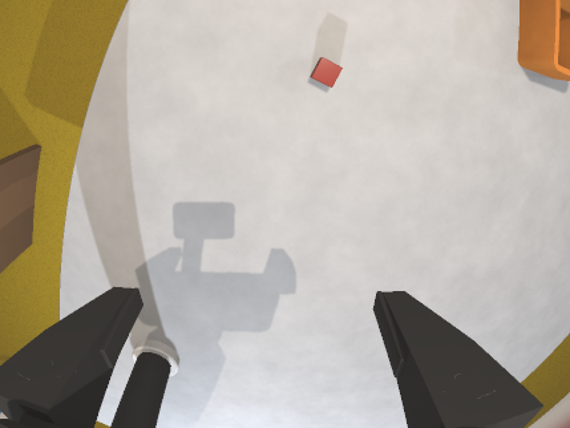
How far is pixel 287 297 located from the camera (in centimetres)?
45.8

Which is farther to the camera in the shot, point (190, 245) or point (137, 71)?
point (190, 245)

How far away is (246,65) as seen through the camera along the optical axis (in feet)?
1.070

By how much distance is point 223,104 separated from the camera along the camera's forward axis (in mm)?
344

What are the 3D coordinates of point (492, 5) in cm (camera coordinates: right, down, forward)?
(26.2, -26.8, 28.3)

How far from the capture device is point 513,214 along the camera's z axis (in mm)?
406

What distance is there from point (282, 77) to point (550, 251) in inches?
21.59

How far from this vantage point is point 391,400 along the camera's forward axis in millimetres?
593

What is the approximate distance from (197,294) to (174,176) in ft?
0.605

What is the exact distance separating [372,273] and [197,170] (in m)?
0.280

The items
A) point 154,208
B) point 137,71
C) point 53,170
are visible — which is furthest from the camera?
point 53,170

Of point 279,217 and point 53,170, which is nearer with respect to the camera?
point 279,217

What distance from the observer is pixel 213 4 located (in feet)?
0.967

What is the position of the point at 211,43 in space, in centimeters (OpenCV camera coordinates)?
(-8.2, -19.1, 31.4)

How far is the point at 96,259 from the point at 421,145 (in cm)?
49.2

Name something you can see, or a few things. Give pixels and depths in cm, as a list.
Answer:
- bin (545, 36): 24.8 cm
- cube (326, 72): 30.8 cm

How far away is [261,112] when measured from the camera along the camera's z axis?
34.9 centimetres

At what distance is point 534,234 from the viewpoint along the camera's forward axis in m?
0.422
